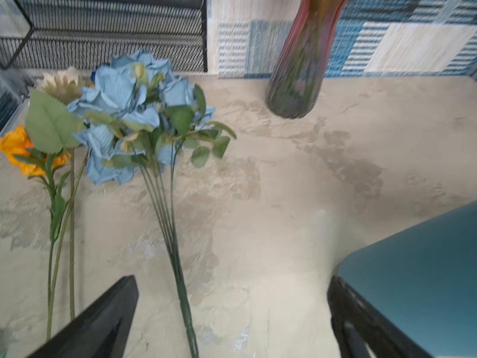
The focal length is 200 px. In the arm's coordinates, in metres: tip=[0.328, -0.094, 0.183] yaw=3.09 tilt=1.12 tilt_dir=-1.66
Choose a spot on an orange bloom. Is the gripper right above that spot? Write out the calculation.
Orange bloom: at (12, 144)
Spot straight below the gripper: (217, 316)
Offset right in the image ≈ -0.293 m
Offset up in the image ≈ 0.184 m
Image right, in the arm's axes = (cos(yaw), sin(yaw)) = (cos(3.09), sin(3.09)) = (-0.999, 0.052)
Image up, in the arm's axes = (-sin(yaw), cos(yaw)) = (-0.052, -0.999)
Move = offset right * image right + offset up * image up = -0.293 * (-0.999, 0.052) + 0.184 * (-0.052, -0.999) = (0.283, -0.199) m
Goal = tip + move = (0.328, -0.094) + (0.283, -0.199) = (0.611, -0.293) m
Length of the move = sqrt(0.283^2 + (-0.199)^2) = 0.346 m
Lined up (within 0.02 m)? 0.346 >= 0.02, so no
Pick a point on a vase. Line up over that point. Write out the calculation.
Vase: at (296, 80)
Spot straight below the gripper: (217, 316)
Offset right in the image ≈ 0.129 m
Offset up in the image ≈ 0.322 m
Image right, in the arm's axes = (cos(yaw), sin(yaw)) = (cos(3.09), sin(3.09)) = (-0.999, 0.052)
Image up, in the arm's axes = (-sin(yaw), cos(yaw)) = (-0.052, -0.999)
Move = offset right * image right + offset up * image up = 0.129 * (-0.999, 0.052) + 0.322 * (-0.052, -0.999) = (-0.146, -0.315) m
Goal = tip + move = (0.328, -0.094) + (-0.146, -0.315) = (0.182, -0.409) m
Length of the move = sqrt((-0.146)^2 + (-0.315)^2) = 0.347 m
Already lined up (within 0.02 m)? 0.347 >= 0.02, so no
